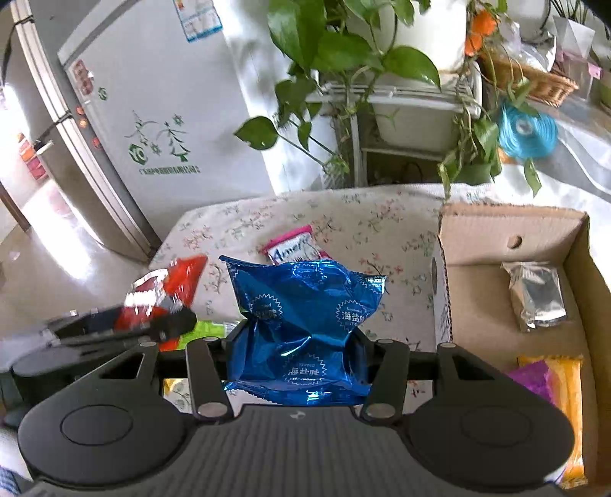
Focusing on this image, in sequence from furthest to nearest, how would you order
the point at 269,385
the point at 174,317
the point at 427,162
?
the point at 427,162 → the point at 174,317 → the point at 269,385

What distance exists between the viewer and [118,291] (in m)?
0.826

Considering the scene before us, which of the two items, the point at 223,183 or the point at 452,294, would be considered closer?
the point at 452,294

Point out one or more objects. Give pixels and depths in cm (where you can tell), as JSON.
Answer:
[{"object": "silver foil pouch", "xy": [534, 296], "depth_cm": 19.7}, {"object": "orange packet", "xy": [565, 386]}, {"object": "crumpled blue foil bag", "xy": [306, 317], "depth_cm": 12.0}, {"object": "purple packet", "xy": [530, 377]}, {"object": "open cardboard box", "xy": [477, 245], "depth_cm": 24.6}]

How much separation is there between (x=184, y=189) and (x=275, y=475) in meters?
0.598

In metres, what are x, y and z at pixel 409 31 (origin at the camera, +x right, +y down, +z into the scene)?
(0.126, -0.258, 0.221)

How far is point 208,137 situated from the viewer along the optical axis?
414mm

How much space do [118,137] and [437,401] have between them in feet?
2.325

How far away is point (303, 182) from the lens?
20.46 inches

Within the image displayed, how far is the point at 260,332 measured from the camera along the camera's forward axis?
4.76 inches

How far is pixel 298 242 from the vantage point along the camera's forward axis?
0.353 meters

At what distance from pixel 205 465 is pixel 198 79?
43.3 cm

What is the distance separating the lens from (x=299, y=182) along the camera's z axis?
0.508m

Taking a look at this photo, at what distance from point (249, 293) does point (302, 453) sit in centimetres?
8.6

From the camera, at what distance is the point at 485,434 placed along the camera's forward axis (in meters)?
0.041

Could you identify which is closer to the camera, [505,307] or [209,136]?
[505,307]

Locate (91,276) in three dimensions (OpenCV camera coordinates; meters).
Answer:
(-0.835, 0.061, 0.937)

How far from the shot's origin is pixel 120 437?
41mm
